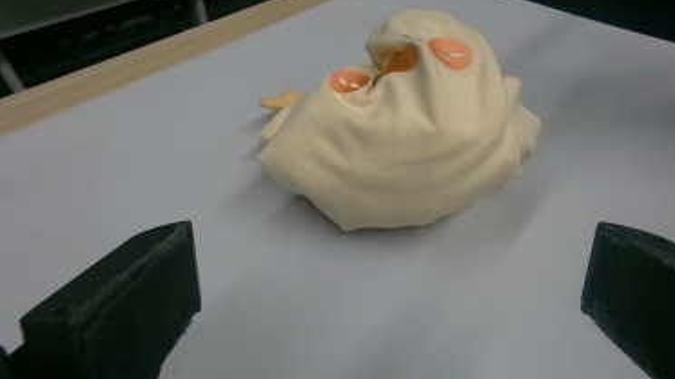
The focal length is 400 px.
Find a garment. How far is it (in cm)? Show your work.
Position in the image: (398, 138)
Endpoints: (302, 194), (498, 66)
Apparent size = sqrt((498 - 302)**2 + (194 - 66)**2) = 234 px
Physical size ~ 13.6 cm
Distance = focal length * physical size / apparent size = 400 * 13.6 / 234 = 23.2 cm
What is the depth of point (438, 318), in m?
0.220
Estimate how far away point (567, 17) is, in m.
0.506
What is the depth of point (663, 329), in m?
0.068
